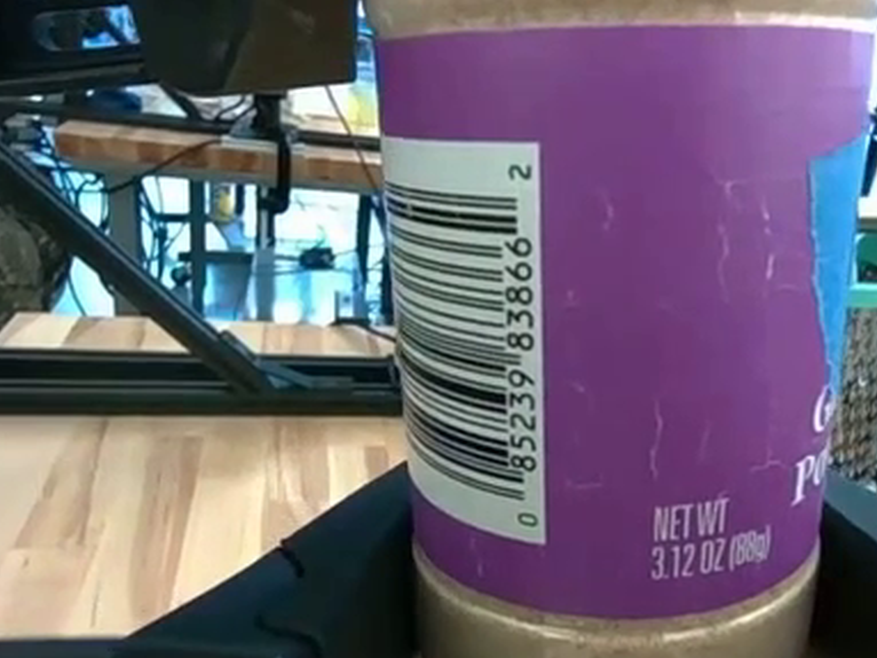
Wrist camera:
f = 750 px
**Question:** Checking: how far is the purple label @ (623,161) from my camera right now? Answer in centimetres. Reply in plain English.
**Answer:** From the lens, the purple label @ (623,161) is about 5.8 centimetres away.

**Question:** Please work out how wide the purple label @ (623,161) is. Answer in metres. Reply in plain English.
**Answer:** In reality, the purple label @ (623,161) is 0.043 metres wide.

